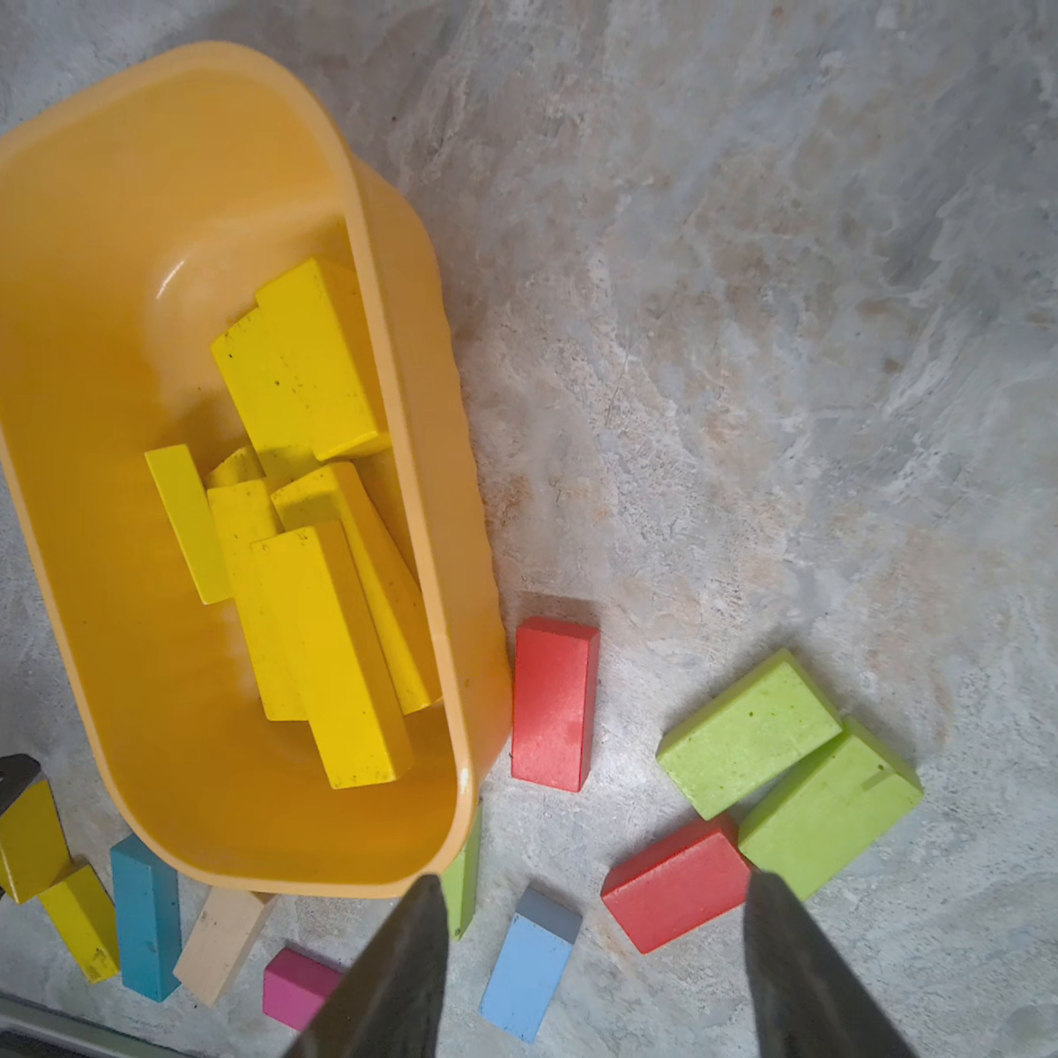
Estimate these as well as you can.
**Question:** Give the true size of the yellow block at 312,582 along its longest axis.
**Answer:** about 3.5 in

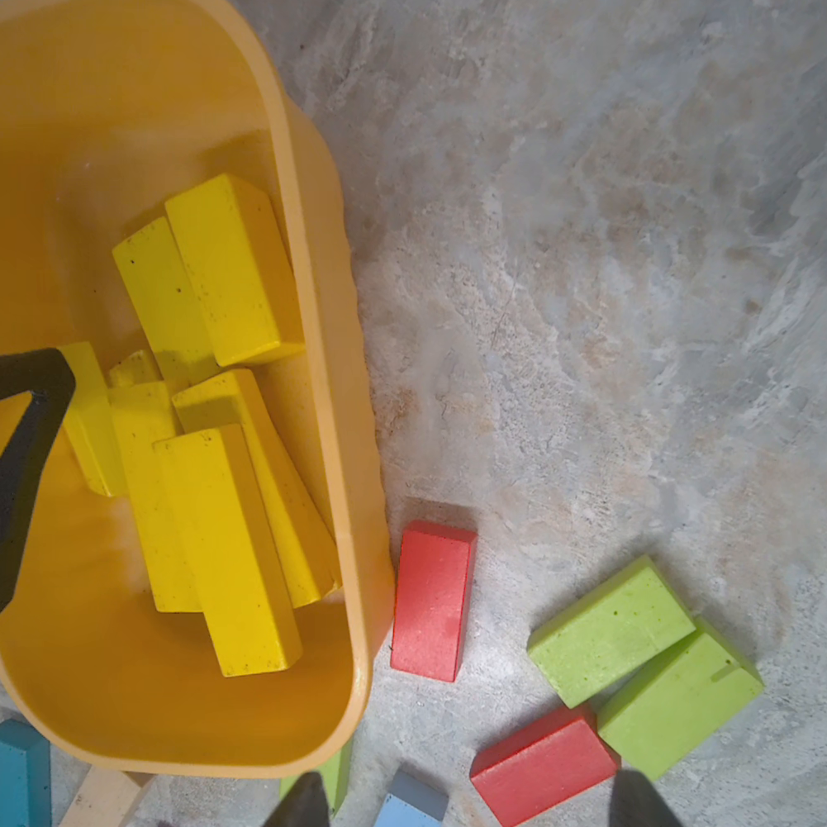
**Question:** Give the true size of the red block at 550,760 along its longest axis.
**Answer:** about 2.3 in

